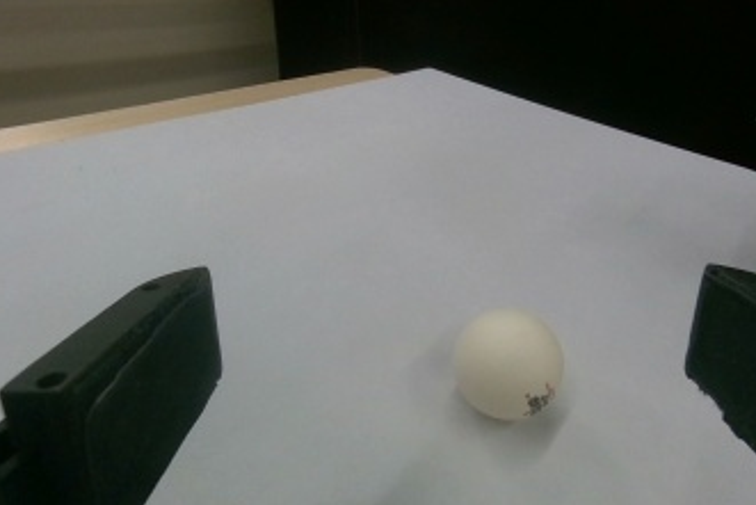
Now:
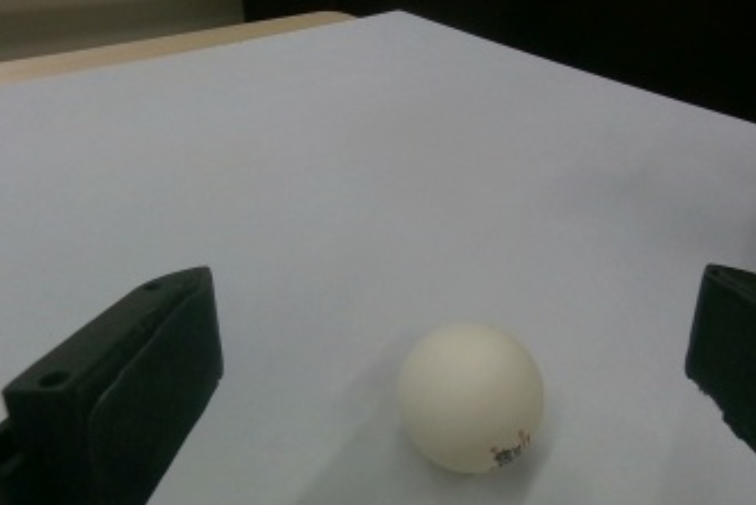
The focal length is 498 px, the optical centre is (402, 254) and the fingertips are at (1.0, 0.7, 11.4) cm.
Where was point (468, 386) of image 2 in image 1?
[508, 348]
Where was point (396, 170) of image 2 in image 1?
[435, 202]
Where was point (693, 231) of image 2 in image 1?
[690, 256]
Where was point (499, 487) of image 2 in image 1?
[529, 435]
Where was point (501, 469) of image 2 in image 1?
[532, 417]
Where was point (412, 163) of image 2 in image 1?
[448, 197]
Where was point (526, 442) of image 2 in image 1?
[551, 393]
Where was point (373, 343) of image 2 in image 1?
[425, 334]
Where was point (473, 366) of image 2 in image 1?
[511, 334]
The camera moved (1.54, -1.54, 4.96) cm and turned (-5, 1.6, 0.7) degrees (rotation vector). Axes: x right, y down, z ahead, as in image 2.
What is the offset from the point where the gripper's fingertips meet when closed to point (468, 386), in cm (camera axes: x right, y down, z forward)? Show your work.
In image 1: (508, 348)
Lens distortion: small
With the camera's turn undone = (508, 348) rotated by (5, -1.6, -0.7) degrees = (493, 302)
Parallax in y = 302 - 386 = -84 px
Pixels from centre = 302 - 254 = 48 px
Depth = (focal length · move down - pixels from centre · move ahead) / parallax = (498 · (-1.54) - 48 · 4.96) / (-84) = (-766.92 - 238.08) / (-84) = -1005 / (-84) = 12.0 cm
Right of the camera = (x - centre x) · depth / focal length = (468 - 402) · 12.0 / 498 = 1.6 cm
Down from the camera = (y - centre y) · depth / focal length = (386 - 254) · 12.0 / 498 = 3.2 cm
From the fingertips = (right, down, depth) - fingertips = (1.6, 3.2, 12.0) - (1.0, 0.7, 11.4) = (0.6, 2.5, 0.6) cm
Would closing now pinch that exact spot? no
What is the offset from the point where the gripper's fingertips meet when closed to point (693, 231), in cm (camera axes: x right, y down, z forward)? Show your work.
In image 1: (690, 256)
Lens distortion: small
With the camera's turn undone = (690, 256) rotated by (5, -1.6, -0.7) degrees = (672, 209)
Parallax in y = 209 - 231 = -22 px
Pixels from centre = 209 - 254 = -45 px
Depth = (focal length · move down - pixels from centre · move ahead) / parallax = (498 · (-1.54) - (-45) · 4.96) / (-22) = (-766.92 - (-223.2)) / (-22) = -543.72 / (-22) = 24.7 cm
Right of the camera ≈ 14.6 cm
Down from the camera ≈ -1.1 cm
From the fingertips = (right, down, depth) - fingertips = (14.6, -1.1, 24.7) - (1.0, 0.7, 11.4) = (13.6, -1.8, 13.3) cm
Would closing now pinch that exact spot? no
